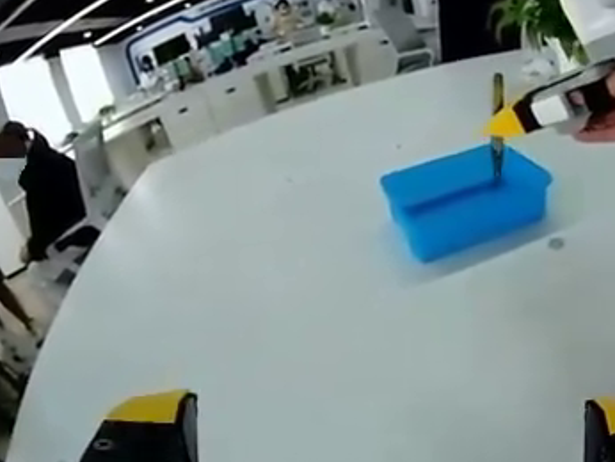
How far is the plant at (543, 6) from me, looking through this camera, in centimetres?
53.1 centimeters
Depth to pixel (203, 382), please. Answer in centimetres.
34.7 centimeters
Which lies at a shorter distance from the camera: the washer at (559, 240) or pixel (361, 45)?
the washer at (559, 240)
